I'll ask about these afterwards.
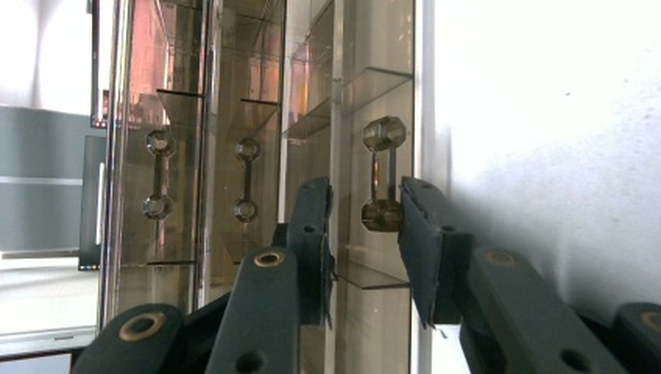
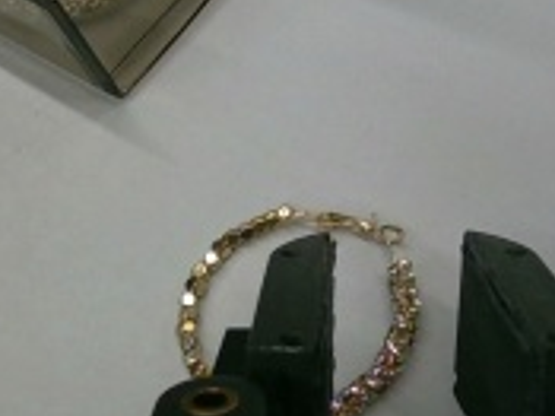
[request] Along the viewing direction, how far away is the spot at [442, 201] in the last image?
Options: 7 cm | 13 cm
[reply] 13 cm
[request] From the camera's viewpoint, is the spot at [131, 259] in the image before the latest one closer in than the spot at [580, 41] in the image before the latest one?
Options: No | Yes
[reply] No
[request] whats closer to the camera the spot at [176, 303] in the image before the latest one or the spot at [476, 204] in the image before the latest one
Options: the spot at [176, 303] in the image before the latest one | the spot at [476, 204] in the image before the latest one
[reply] the spot at [476, 204] in the image before the latest one
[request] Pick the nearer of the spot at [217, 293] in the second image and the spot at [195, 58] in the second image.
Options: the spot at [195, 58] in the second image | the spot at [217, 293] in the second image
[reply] the spot at [217, 293] in the second image
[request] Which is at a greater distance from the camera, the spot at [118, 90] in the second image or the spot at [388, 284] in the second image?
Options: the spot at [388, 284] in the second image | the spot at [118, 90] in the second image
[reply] the spot at [118, 90] in the second image
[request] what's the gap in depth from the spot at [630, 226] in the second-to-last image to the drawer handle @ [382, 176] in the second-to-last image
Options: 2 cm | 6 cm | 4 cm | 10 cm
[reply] 4 cm
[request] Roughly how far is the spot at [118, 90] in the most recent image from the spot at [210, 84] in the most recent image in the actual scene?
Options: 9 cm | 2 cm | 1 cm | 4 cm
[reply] 2 cm
